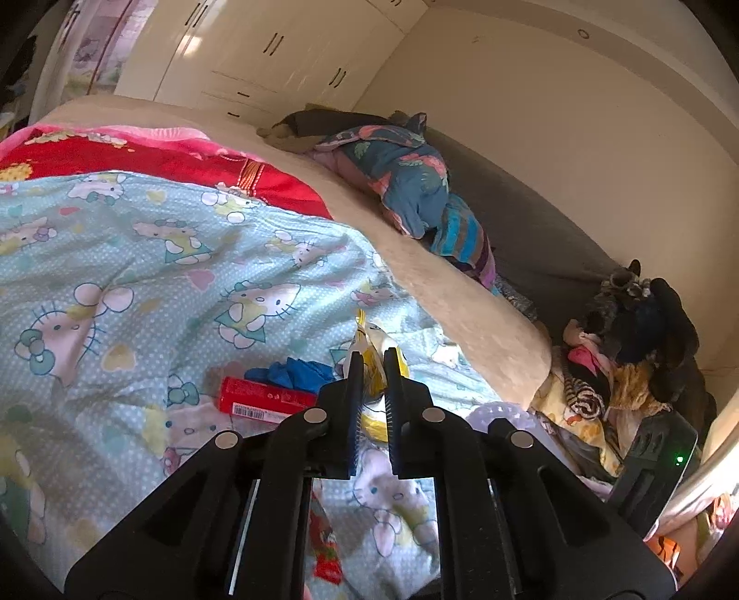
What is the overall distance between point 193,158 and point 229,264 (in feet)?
1.45

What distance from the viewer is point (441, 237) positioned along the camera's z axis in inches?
44.90

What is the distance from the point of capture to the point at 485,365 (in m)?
0.59

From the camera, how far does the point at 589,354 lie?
0.88m

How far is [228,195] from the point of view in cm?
42.7

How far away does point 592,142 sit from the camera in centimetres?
130.9

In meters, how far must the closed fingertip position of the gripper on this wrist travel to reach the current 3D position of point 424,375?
0.28

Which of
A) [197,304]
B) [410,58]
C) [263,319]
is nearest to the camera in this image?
[197,304]

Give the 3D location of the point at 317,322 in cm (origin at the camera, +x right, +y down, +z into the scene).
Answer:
(-6.8, 3.8, 36.5)

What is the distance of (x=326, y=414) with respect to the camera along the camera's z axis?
0.08 meters

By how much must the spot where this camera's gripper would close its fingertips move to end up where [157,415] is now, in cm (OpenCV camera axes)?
(-15.4, 5.4, 2.0)

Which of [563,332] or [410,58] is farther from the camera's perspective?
[410,58]

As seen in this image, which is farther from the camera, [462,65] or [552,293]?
[462,65]

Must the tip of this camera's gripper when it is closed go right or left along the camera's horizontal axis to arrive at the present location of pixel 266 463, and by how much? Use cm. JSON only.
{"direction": "left", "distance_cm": 2.5}

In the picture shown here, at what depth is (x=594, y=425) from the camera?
0.76 meters

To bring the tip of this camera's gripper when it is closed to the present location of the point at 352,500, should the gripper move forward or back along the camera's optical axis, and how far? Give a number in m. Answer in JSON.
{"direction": "forward", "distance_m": 0.070}

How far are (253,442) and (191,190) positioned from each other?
45.0cm

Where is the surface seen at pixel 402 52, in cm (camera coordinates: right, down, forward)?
(35.7, -258.8, 221.9)

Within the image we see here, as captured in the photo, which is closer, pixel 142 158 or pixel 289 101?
pixel 142 158

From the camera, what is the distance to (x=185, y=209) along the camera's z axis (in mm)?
355

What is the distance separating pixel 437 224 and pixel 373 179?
0.33 meters

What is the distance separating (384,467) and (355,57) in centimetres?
321.2

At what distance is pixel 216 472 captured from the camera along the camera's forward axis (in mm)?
52

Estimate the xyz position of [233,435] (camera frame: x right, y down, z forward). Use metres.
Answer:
(-0.038, 0.040, 0.066)

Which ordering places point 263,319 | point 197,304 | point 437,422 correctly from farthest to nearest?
point 263,319
point 197,304
point 437,422

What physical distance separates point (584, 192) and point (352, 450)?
6.817 feet

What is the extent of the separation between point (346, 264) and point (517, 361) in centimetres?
56.9
